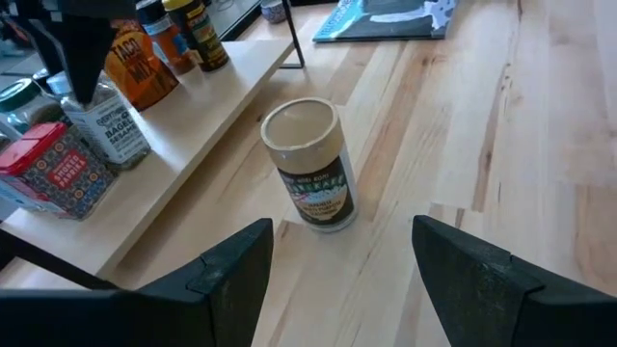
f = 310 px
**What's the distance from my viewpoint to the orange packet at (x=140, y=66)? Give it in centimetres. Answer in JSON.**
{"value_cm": 42.7}

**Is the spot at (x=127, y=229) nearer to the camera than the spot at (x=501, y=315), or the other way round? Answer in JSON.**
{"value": "spot at (x=501, y=315)"}

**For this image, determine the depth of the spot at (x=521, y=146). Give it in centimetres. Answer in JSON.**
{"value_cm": 30.2}

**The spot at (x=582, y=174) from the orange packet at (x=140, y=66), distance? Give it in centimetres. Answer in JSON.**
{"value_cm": 51.9}

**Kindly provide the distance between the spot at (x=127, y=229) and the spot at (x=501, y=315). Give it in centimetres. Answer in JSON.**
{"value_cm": 32.6}

